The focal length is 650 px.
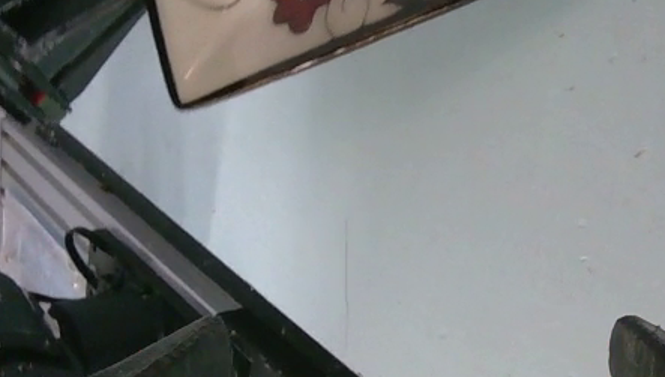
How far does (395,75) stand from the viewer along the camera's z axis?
0.298m

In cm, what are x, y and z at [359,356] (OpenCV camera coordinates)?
(1.4, 8.7, 33.0)

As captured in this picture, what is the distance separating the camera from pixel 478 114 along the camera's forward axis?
0.871 feet

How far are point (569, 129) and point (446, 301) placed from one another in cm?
9.5

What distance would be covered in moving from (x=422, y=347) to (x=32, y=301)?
0.807 ft

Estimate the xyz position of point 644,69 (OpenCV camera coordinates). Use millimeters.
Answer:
(106, -41, 213)

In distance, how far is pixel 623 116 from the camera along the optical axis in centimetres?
21.9

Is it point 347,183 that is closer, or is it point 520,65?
point 520,65

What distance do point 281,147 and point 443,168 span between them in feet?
0.367

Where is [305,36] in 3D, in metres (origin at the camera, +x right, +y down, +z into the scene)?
(-0.011, -0.065, 0.292)

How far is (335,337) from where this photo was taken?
0.343m

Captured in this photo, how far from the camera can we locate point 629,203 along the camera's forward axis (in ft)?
0.719

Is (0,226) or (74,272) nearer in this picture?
(74,272)

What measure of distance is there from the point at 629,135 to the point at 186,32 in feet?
0.676

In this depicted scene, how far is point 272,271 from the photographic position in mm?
378

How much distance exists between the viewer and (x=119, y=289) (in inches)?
18.71

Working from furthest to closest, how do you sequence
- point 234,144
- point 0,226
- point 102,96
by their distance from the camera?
point 0,226, point 102,96, point 234,144

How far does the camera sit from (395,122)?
0.984 feet

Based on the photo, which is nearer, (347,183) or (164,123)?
(347,183)

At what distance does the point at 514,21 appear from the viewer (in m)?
0.251

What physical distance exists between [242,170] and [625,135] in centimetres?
23.1

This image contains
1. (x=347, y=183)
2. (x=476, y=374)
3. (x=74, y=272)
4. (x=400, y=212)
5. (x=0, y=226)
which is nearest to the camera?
(x=476, y=374)

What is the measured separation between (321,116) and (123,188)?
229 mm
